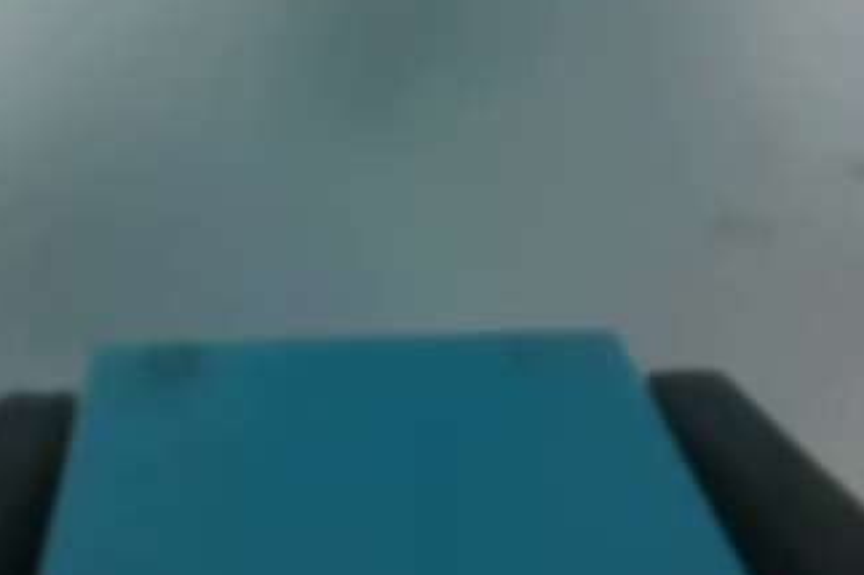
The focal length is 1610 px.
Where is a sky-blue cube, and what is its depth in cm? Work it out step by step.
Location: (442, 517)
Edges: (54, 516), (712, 516)
Size in pixels = 712 - 54 = 658 px
True size: about 3.9 cm
Distance from the camera = focal length * true size / size in pixels = 1610 * 3.9 / 658 = 9.5 cm
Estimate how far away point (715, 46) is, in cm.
17.4
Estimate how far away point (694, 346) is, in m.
0.178
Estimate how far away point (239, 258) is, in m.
0.167
